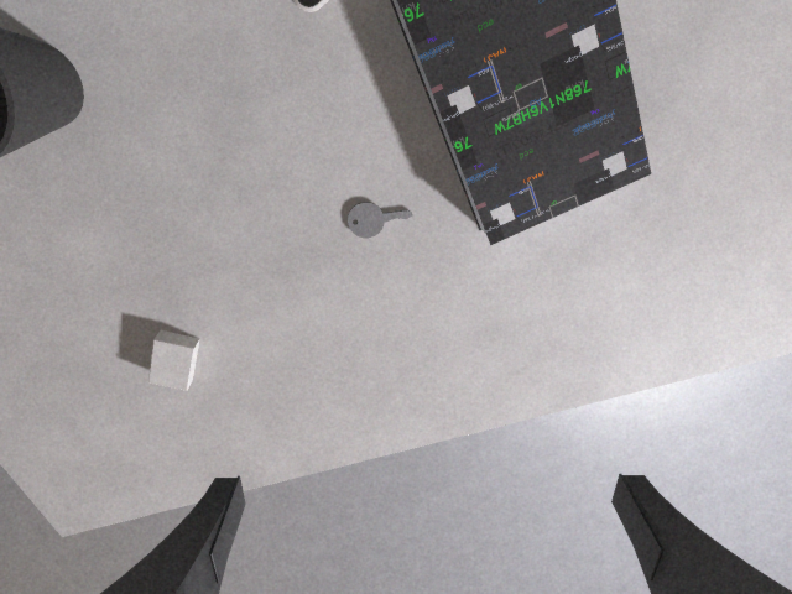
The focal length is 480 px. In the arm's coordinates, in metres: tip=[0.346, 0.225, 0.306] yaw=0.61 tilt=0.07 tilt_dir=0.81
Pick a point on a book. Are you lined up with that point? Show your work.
Book: pixel (529, 103)
Going straight down, the gripper lands at: (383, 226)
Offset right in the picture ≈ 0.091 m
Offset up in the picture ≈ 0.088 m
Picture right, in the arm's axes = (cos(yaw), sin(yaw)) = (cos(0.61), sin(0.61)) = (0.820, 0.573)
Picture up, in the arm's axes = (-sin(yaw), cos(yaw)) = (-0.573, 0.820)
Move = offset right × picture right + offset up × picture up = 0.091 × (0.820, 0.573) + 0.088 × (-0.573, 0.820) = (0.024, 0.124) m
Target = tip + move = (0.346, 0.225) + (0.024, 0.124) = (0.370, 0.349) m
Distance to move = √(0.024² + 0.124²) = 0.126 m
Lined up (within 0.02 m)? 0.126 ≥ 0.02, so no
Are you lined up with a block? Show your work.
Block: pixel (173, 360)
Going straight down, the gripper lands at: (383, 226)
Offset right in the picture ≈ -0.169 m
Offset up in the picture ≈ -0.102 m
Picture right, in the arm's axes = (cos(yaw), sin(yaw)) = (cos(0.61), sin(0.61)) = (0.820, 0.573)
Picture up, in the arm's axes = (-sin(yaw), cos(yaw)) = (-0.573, 0.820)
Move = offset right × picture right + offset up × picture up = -0.169 × (0.820, 0.573) + (-0.102) × (-0.573, 0.820) = (-0.080, -0.180) m
Target = tip + move = (0.346, 0.225) + (-0.080, -0.180) = (0.266, 0.045) m
Distance to move = √((-0.080)² + (-0.180)²) = 0.197 m
Lined up (within 0.02 m)? 0.197 ≥ 0.02, so no
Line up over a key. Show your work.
Key: pixel (371, 218)
Going straight down, the gripper lands at: (383, 226)
Offset right in the picture ≈ -0.009 m
Offset up in the picture ≈ 0.008 m
Picture right, in the arm's axes = (cos(yaw), sin(yaw)) = (cos(0.61), sin(0.61)) = (0.820, 0.573)
Picture up, in the arm's axes = (-sin(yaw), cos(yaw)) = (-0.573, 0.820)
Move = offset right × picture right + offset up × picture up = -0.009 × (0.820, 0.573) + 0.008 × (-0.573, 0.820) = (-0.012, 0.001) m
Target = tip + move = (0.346, 0.225) + (-0.012, 0.001) = (0.334, 0.226) m
Distance to move = √((-0.012)² + 0.001²) = 0.012 m
Lined up already (within 0.02 m)? 0.012 < 0.02, so yes
